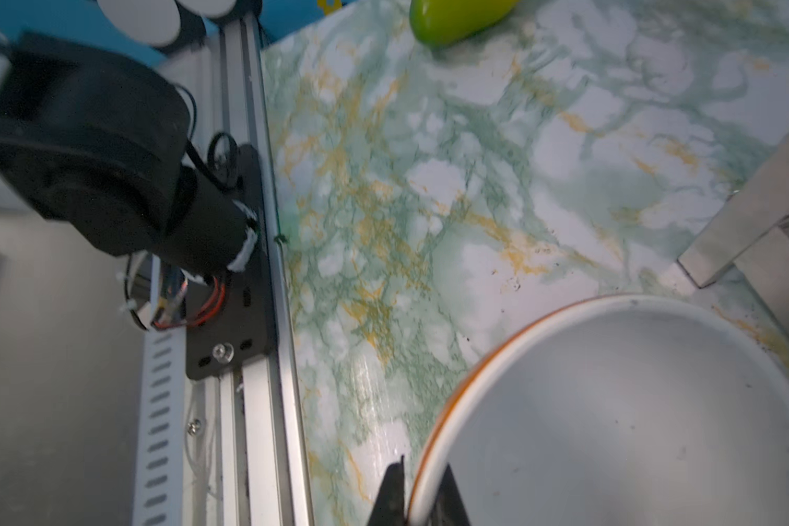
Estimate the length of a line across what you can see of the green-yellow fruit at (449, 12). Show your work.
Real size ≈ 8.5 cm
Edge pixels: (410, 12), (509, 12)
Size in the image = 509 - 410 = 99 px
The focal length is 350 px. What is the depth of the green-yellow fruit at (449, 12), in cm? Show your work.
Distance from the camera = focal length × real size / size in the image = 350 × 8.5 / 99 = 30.1 cm
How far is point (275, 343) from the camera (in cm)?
25.4
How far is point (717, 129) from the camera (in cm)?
22.9
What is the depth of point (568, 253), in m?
0.226
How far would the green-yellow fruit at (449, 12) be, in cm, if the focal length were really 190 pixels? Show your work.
Distance from the camera = focal length × real size / size in the image = 190 × 8.5 / 99 = 16.3 cm
